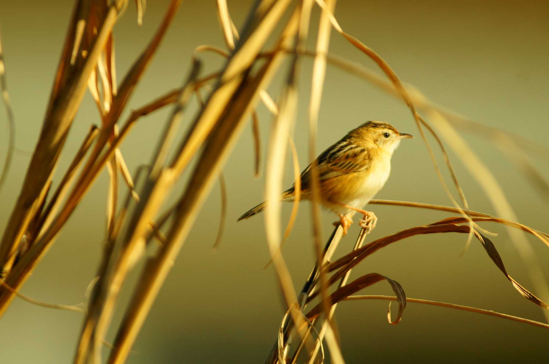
What depth would a depth sensor at the camera report for the curled dry leaf seen at [360, 286] (inches)? Roughly is fine. Say it as you would aloud.
fifteen inches
